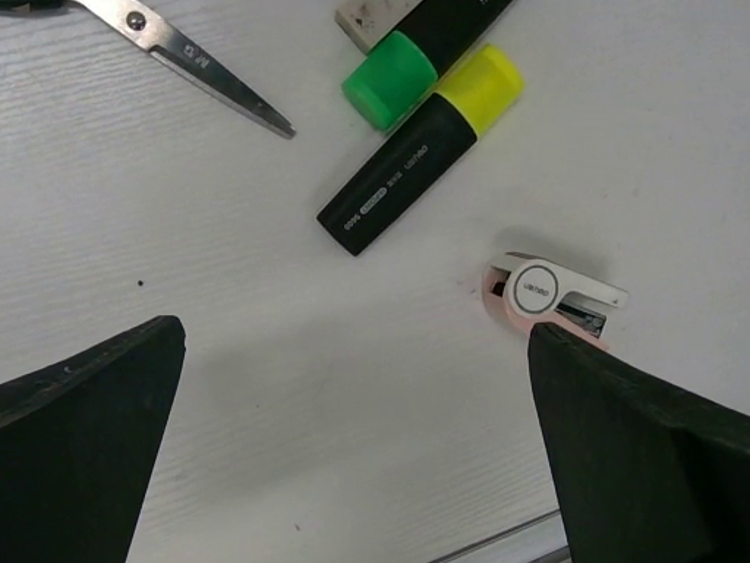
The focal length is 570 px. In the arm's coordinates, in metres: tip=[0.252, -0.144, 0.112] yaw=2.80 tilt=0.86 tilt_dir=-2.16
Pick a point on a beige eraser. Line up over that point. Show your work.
Beige eraser: pixel (394, 5)
Going straight down, the gripper lands at: (299, 292)
Gap right in the picture ≈ 0.036 m
Gap up in the picture ≈ 0.117 m
Picture right, in the arm's axes = (cos(yaw), sin(yaw)) = (cos(2.80), sin(2.80)) = (-0.942, 0.335)
Picture up, in the arm's axes = (-sin(yaw), cos(yaw)) = (-0.335, -0.942)
Move = gap right × picture right + gap up × picture up = 0.036 × (-0.942, 0.335) + 0.117 × (-0.335, -0.942) = (-0.073, -0.098) m
New position = tip + move = (0.252, -0.144) + (-0.073, -0.098) = (0.179, -0.242) m
Distance to move = √((-0.073)² + (-0.098)²) = 0.122 m
Lined up before moving (within 0.02 m)? 0.122 ≥ 0.02, so no
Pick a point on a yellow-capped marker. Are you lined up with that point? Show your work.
Yellow-capped marker: pixel (422, 151)
Going straight down, the gripper lands at: (299, 292)
Gap right in the picture ≈ 0.048 m
Gap up in the picture ≈ 0.059 m
Picture right, in the arm's axes = (cos(yaw), sin(yaw)) = (cos(2.80), sin(2.80)) = (-0.942, 0.335)
Picture up, in the arm's axes = (-sin(yaw), cos(yaw)) = (-0.335, -0.942)
Move = gap right × picture right + gap up × picture up = 0.048 × (-0.942, 0.335) + 0.059 × (-0.335, -0.942) = (-0.065, -0.039) m
New position = tip + move = (0.252, -0.144) + (-0.065, -0.039) = (0.187, -0.183) m
Distance to move = √((-0.065)² + (-0.039)²) = 0.076 m
Lined up (within 0.02 m)? 0.076 ≥ 0.02, so no
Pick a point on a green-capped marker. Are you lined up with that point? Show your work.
Green-capped marker: pixel (451, 21)
Going straight down, the gripper lands at: (299, 292)
Gap right in the picture ≈ 0.059 m
Gap up in the picture ≈ 0.111 m
Picture right, in the arm's axes = (cos(yaw), sin(yaw)) = (cos(2.80), sin(2.80)) = (-0.942, 0.335)
Picture up, in the arm's axes = (-sin(yaw), cos(yaw)) = (-0.335, -0.942)
Move = gap right × picture right + gap up × picture up = 0.059 × (-0.942, 0.335) + 0.111 × (-0.335, -0.942) = (-0.093, -0.085) m
New position = tip + move = (0.252, -0.144) + (-0.093, -0.085) = (0.159, -0.229) m
Distance to move = √((-0.093)² + (-0.085)²) = 0.126 m
Lined up (within 0.02 m)? 0.126 ≥ 0.02, so no
